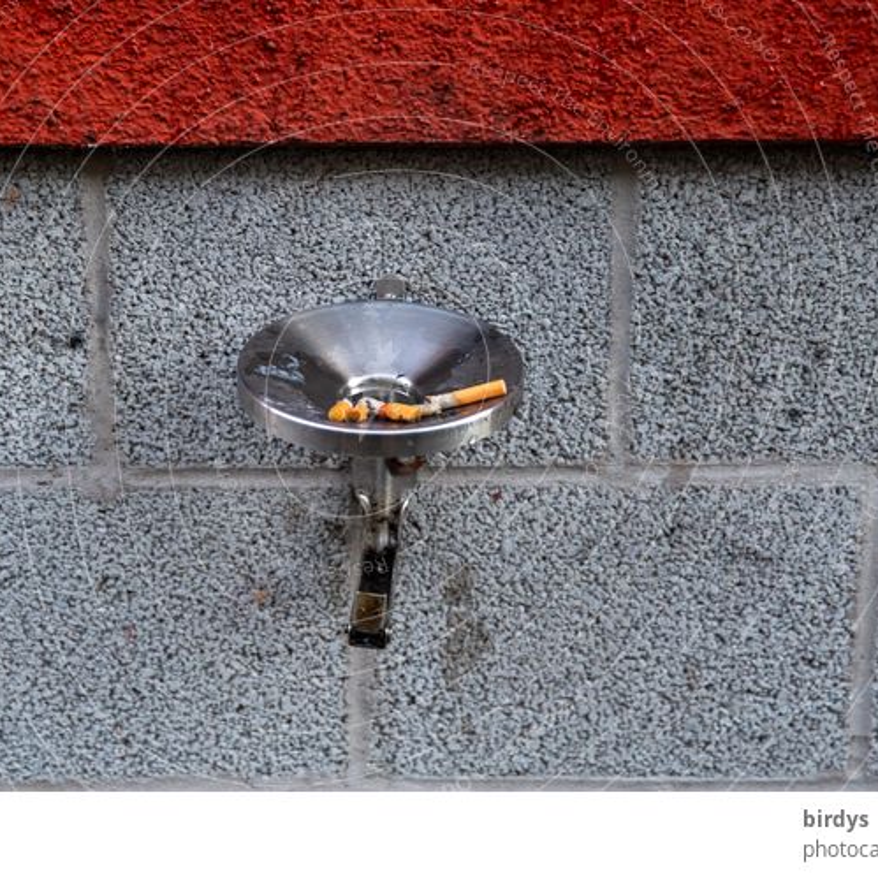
What's the spatial distance between the stainless steel ashtray seen at <379, 373> and the concrete block seen at <336, 252>? 88 millimetres.
In this photo, does the concrete block seen at <336, 252> lie less than 800 millimetres from the point the shot was taken from? No.
What depth does the camera see the stainless steel ashtray seen at <379, 373> at? 944 millimetres.
If I'm looking through this camera, how far away is the surface at <548, 354>? 1013 millimetres.
How far into the scene is the surface at <18, 551>, counting from the camera? 1049 millimetres.
What is the direct line distance between the surface at <289, 521> and the surface at <548, 354>? 168 millimetres.
